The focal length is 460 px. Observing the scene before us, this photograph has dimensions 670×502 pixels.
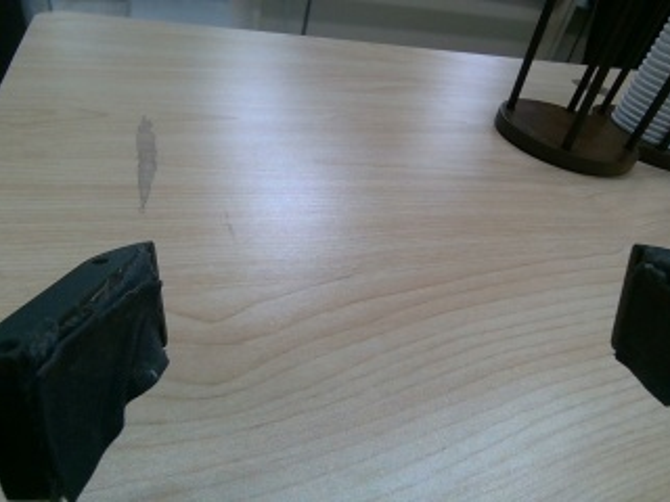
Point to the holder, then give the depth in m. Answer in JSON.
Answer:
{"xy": [568, 132], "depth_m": 0.315}

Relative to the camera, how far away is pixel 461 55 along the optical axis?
508 millimetres

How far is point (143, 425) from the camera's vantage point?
12.5 cm

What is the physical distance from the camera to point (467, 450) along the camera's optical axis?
5.36 inches

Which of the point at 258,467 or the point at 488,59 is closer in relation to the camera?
the point at 258,467

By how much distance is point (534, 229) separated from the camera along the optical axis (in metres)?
0.244

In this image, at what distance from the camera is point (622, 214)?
0.908 ft

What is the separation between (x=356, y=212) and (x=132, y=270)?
0.155 m

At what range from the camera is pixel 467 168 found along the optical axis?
0.940ft

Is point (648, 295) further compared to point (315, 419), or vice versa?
point (315, 419)

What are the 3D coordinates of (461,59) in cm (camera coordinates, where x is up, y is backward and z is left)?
(20.9, -49.2, -13.8)

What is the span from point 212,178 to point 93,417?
0.169 metres

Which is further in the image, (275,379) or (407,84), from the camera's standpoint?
(407,84)

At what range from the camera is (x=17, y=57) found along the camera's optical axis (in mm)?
290

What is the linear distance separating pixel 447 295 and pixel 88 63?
0.279 meters

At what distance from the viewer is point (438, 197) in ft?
0.820

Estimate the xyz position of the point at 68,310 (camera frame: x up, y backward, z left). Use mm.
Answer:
(-8, -64, 37)

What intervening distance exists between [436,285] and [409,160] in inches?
4.43
